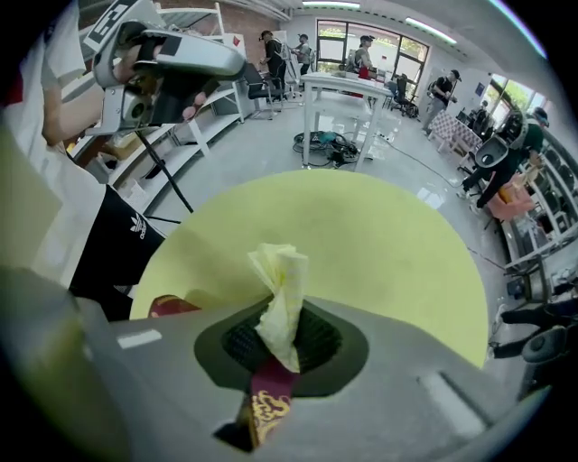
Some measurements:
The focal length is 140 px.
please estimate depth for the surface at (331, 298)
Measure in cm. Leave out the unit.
13
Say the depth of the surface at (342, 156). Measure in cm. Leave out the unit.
122
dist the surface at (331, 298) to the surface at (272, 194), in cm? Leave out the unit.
15
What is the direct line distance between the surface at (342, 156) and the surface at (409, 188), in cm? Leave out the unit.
79
